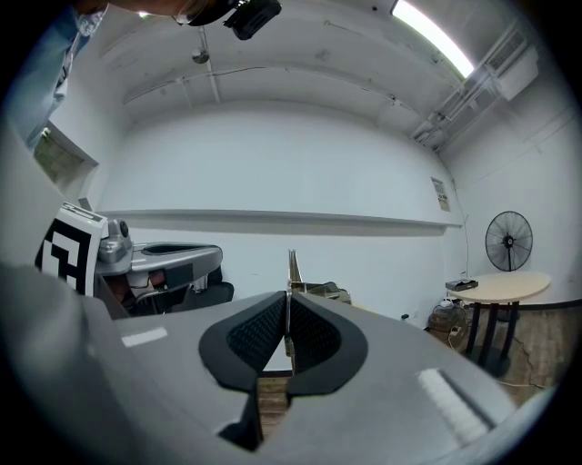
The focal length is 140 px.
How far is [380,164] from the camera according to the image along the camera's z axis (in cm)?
137.6

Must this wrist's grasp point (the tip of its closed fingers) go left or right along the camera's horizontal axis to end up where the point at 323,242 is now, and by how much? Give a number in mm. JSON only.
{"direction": "right", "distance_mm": 288}

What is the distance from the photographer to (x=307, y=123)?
143.2cm

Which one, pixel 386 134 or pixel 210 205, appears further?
pixel 386 134

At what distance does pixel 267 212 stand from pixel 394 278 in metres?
1.377

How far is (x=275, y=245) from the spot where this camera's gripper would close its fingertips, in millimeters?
1027

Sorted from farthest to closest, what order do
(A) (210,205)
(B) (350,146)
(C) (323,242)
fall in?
(B) (350,146), (C) (323,242), (A) (210,205)

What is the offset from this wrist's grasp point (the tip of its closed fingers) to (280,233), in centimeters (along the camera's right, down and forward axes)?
(-8.2, -0.7, 104.8)

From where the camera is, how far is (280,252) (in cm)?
111.0

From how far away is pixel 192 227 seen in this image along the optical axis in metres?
1.076

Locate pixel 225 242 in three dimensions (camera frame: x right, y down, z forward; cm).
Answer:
(-54.4, 11.4, 108.1)

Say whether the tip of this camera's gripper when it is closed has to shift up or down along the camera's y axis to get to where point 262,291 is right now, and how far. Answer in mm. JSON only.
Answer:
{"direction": "down", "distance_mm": 439}

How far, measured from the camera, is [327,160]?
1.270m

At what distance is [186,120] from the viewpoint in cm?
121.8

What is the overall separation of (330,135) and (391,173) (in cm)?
85.3

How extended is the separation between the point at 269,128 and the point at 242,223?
1092mm

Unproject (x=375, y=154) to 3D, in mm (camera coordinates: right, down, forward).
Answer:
(1036, -910, 1423)

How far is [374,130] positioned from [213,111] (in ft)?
7.434

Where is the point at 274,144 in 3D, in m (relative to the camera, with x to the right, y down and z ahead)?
(-0.169, -0.834, 1.240)

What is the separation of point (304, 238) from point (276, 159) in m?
0.765

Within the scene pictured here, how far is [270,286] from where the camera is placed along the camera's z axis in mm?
1024

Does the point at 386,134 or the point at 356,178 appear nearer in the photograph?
the point at 356,178

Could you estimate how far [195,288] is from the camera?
0.806m

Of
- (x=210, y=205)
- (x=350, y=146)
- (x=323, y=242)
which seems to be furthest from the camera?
(x=350, y=146)

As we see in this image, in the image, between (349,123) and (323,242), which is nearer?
(323,242)

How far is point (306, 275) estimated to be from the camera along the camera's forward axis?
1.079 metres

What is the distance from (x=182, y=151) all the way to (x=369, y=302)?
235.3cm
